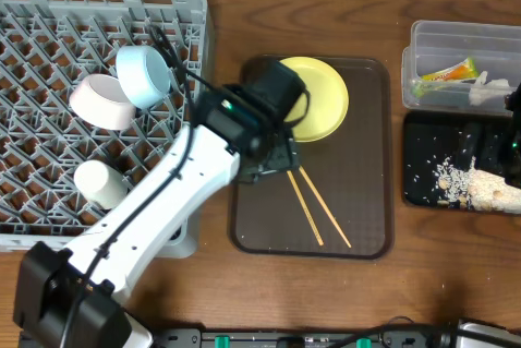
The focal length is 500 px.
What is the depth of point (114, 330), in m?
0.43
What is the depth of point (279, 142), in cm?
68.2
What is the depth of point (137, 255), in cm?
43.0
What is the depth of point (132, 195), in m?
0.45
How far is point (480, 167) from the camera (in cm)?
65.0
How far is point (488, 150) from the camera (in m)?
0.66
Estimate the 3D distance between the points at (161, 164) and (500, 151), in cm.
44.2
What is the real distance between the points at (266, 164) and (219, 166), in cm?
20.5
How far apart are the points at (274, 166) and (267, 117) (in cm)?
17.1
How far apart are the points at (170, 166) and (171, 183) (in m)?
0.02
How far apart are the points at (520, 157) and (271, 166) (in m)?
0.31
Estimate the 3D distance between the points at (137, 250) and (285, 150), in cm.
30.0
